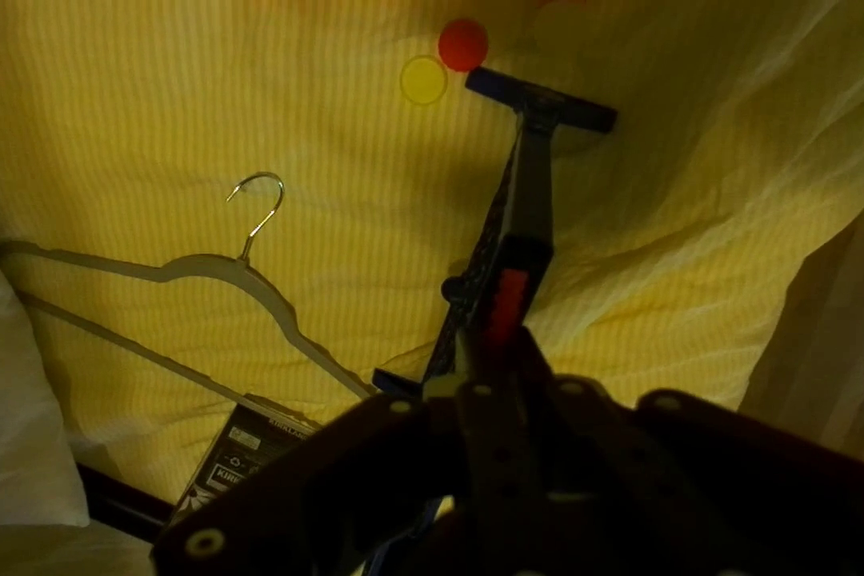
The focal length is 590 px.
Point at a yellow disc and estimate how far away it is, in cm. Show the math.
Location: (422, 77)
Edge pixels: (423, 56), (423, 104)
Size in pixels = 104 - 56 = 48 px
Real size ≈ 3.0 cm
Depth = focal length * real size / size in pixels = 590 * 3.0 / 48 = 36.9 cm
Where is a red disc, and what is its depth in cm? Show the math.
Location: (462, 38)
Edge pixels: (438, 45), (487, 45)
Size in pixels = 487 - 438 = 49 px
Real size ≈ 3.1 cm
Depth = focal length * real size / size in pixels = 590 * 3.1 / 49 = 37.3 cm
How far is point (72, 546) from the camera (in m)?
0.700
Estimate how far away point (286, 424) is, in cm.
54.1
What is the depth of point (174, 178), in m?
0.451
